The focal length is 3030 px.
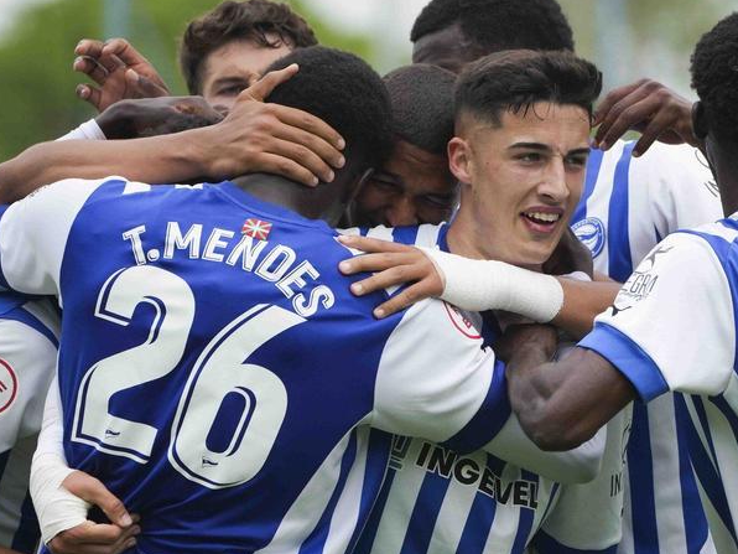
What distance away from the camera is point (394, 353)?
7.84m

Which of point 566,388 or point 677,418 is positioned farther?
point 677,418

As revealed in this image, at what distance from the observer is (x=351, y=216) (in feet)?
30.6

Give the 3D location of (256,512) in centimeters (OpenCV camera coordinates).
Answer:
(-29, 61, 788)

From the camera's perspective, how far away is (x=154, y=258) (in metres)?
7.93

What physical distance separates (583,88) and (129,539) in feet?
6.30

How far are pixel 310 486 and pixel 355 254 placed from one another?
636 mm

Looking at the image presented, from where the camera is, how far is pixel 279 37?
11.4 meters

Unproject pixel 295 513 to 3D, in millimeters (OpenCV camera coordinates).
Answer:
(-193, 619, 7925)

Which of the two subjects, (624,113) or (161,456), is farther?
(624,113)

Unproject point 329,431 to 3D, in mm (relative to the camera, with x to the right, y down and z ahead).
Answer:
(-101, 402, 7864)

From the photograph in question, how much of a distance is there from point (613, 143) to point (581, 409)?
2216 millimetres

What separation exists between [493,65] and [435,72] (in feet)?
2.35

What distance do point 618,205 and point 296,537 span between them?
2171mm

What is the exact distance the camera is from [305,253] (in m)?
7.94

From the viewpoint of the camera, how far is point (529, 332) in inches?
330

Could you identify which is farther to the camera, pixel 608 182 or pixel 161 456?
pixel 608 182

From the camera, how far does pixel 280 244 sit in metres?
7.92

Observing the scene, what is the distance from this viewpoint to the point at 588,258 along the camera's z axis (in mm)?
9020

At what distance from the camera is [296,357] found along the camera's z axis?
7.80 meters

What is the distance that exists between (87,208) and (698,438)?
5.85 feet
